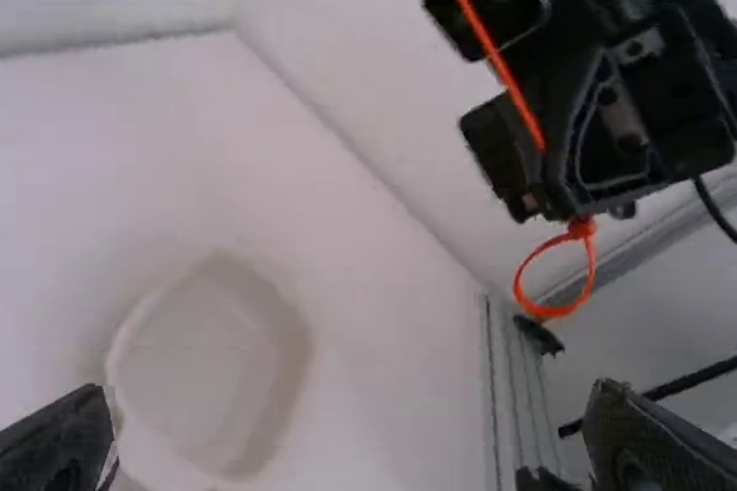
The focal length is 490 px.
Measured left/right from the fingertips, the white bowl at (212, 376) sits 10.7 cm to the left.
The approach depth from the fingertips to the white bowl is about 22.6 cm.
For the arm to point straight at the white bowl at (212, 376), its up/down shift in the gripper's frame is 20.1 cm down.
